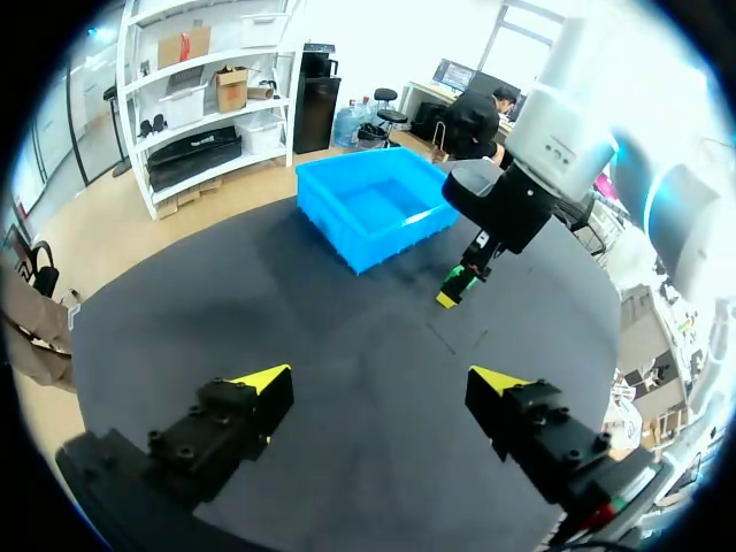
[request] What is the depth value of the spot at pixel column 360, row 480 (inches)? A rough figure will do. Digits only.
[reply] 6
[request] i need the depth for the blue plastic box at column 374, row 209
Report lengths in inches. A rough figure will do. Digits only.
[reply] 15
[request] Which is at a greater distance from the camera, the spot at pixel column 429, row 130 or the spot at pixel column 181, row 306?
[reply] spot at pixel column 429, row 130
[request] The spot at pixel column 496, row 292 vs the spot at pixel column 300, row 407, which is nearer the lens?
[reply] spot at pixel column 300, row 407
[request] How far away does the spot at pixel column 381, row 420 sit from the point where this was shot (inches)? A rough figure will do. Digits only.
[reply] 8
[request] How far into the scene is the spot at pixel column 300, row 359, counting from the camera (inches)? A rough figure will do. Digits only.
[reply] 9
